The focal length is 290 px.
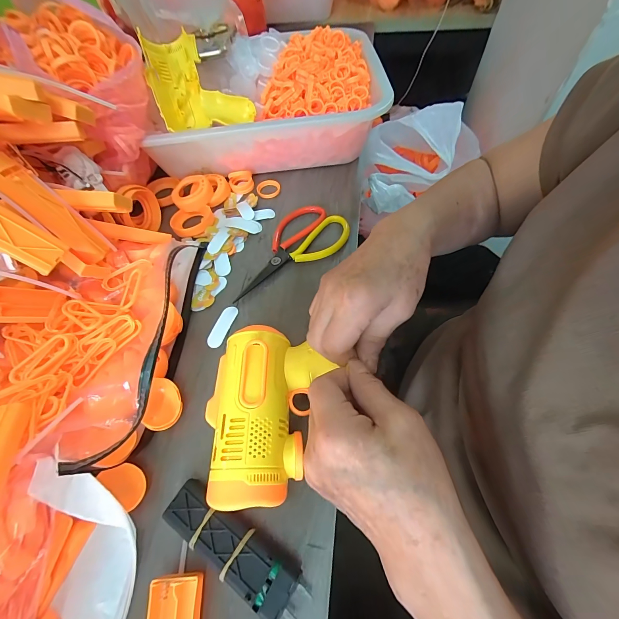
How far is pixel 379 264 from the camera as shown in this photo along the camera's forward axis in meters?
0.196

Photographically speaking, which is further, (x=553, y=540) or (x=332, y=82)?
(x=332, y=82)

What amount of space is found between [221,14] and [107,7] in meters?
0.289

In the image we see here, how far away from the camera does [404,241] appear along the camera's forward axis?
203 millimetres

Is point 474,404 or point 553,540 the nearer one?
point 553,540

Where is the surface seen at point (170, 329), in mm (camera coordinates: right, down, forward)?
(-140, 20, 297)

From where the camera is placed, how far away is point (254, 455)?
0.209 meters

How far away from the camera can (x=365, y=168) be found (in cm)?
54.5

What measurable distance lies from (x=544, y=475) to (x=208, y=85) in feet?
1.836

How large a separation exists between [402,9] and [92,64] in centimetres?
80.6

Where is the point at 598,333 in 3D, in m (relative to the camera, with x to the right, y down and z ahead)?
(0.152, 0.013, 0.154)

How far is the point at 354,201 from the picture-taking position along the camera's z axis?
0.408m

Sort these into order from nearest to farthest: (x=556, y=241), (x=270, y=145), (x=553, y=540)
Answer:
(x=553, y=540) < (x=556, y=241) < (x=270, y=145)

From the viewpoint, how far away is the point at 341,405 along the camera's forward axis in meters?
0.163

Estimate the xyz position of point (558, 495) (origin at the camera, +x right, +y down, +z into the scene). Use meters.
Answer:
(0.126, 0.094, 0.149)

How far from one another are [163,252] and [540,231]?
0.363 metres

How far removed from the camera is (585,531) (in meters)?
0.137

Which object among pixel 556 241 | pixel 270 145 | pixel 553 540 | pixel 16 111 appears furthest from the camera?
pixel 270 145

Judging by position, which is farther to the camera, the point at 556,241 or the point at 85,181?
the point at 85,181

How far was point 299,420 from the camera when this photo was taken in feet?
0.826

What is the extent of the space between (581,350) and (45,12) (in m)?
0.661

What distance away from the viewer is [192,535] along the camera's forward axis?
0.712 ft

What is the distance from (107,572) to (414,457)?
25.4cm
